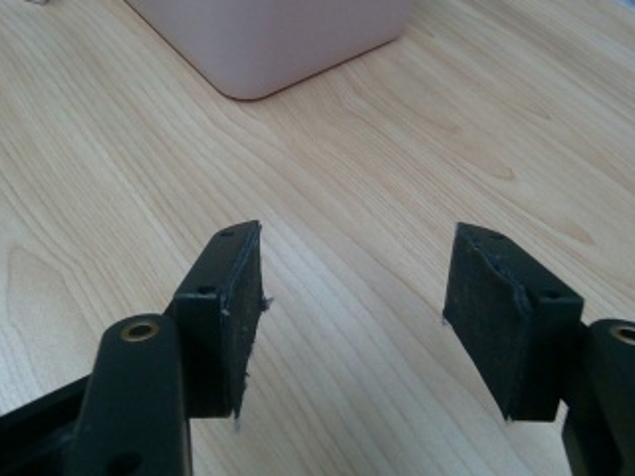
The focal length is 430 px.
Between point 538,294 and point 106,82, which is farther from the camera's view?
point 106,82

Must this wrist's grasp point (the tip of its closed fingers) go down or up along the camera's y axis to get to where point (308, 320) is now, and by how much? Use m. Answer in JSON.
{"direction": "down", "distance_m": 0.027}

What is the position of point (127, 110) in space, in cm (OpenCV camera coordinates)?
(-10.1, -6.8, 22.7)

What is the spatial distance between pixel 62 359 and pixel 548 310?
160 millimetres

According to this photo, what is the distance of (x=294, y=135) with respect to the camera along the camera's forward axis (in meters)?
0.233

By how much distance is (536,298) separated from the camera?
0.236 ft

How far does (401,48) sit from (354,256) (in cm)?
17.0

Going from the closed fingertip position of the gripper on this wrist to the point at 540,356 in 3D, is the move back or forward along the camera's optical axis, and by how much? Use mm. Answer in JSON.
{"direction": "back", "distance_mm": 39}

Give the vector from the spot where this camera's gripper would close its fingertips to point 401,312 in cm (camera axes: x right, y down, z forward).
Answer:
(2.8, 2.5, 7.3)

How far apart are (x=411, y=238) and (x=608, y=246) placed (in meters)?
0.104

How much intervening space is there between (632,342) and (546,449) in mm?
121

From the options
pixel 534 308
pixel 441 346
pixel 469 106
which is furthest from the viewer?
pixel 469 106

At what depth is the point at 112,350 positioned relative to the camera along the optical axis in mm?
65

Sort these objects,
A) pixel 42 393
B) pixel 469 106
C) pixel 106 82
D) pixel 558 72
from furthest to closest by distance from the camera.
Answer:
1. pixel 558 72
2. pixel 469 106
3. pixel 106 82
4. pixel 42 393

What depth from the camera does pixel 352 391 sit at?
16.5 centimetres

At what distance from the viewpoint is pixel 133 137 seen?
217 millimetres

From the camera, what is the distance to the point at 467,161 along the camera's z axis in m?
0.240

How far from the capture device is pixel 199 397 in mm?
76

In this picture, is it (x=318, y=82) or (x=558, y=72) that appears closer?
(x=318, y=82)

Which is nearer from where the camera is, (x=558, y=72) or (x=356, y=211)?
(x=356, y=211)

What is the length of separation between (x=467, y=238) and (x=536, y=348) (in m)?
0.029

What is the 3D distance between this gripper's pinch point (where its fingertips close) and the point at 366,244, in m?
0.090

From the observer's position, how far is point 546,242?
0.216m

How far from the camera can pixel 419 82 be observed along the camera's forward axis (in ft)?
0.895

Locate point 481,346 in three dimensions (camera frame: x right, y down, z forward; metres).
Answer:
(0.034, 0.022, 0.089)

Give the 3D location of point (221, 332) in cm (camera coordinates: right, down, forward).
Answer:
(-1.6, 1.6, 7.3)

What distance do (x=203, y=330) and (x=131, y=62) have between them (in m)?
0.228
